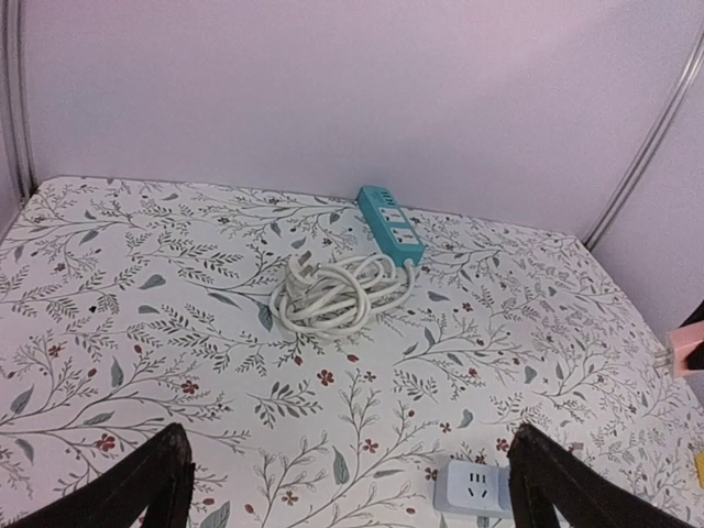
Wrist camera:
The camera sees the strip seen at column 475, row 487 at a depth of 10.4 inches.
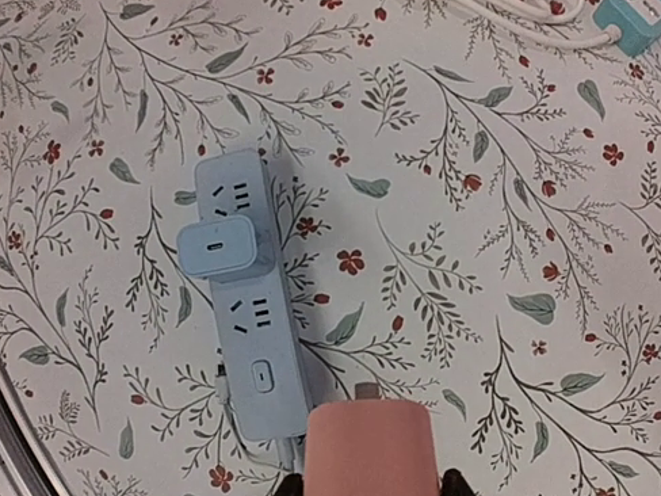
The camera sees the pink plug adapter seen at column 370, row 487 at a depth of 2.9 inches.
